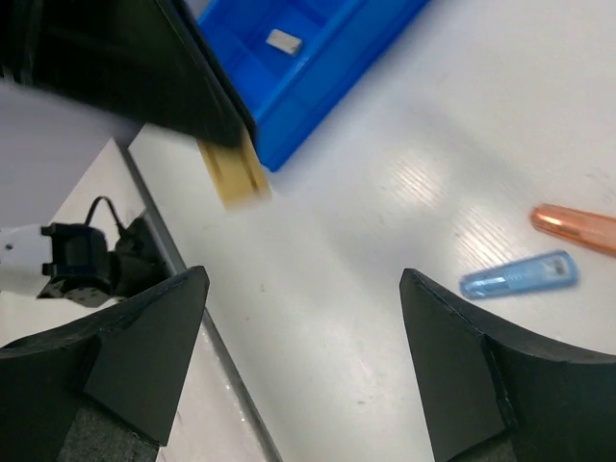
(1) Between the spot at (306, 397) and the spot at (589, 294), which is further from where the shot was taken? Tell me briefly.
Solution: It would be the spot at (306, 397).
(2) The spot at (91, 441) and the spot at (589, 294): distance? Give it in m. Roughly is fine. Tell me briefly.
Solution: ~0.32 m
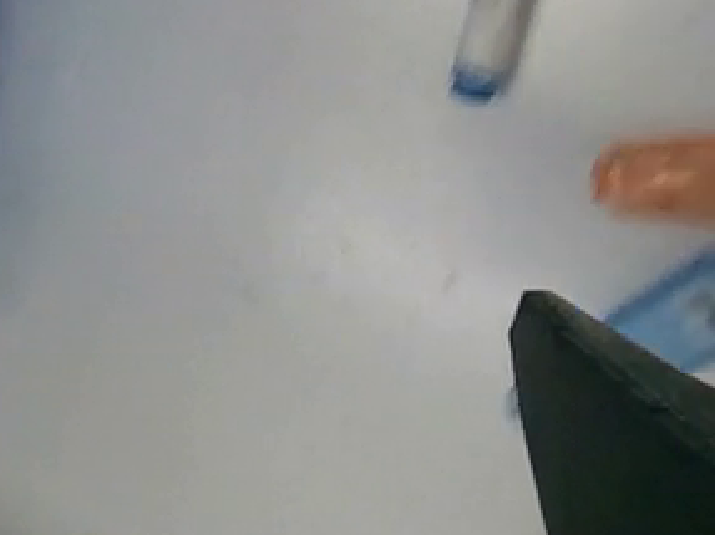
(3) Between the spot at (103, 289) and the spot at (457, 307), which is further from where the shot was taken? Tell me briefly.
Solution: It would be the spot at (103, 289).
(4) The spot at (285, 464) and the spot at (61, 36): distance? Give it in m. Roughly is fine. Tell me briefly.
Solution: ~0.18 m
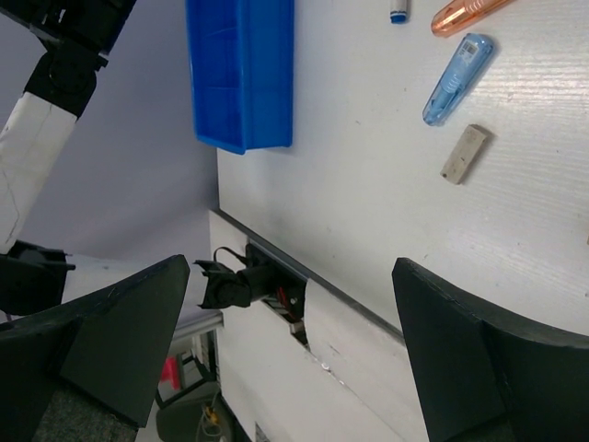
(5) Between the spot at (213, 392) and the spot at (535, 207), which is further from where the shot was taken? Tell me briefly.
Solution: It would be the spot at (213, 392).
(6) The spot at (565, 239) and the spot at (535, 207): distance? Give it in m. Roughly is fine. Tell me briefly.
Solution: ~0.03 m
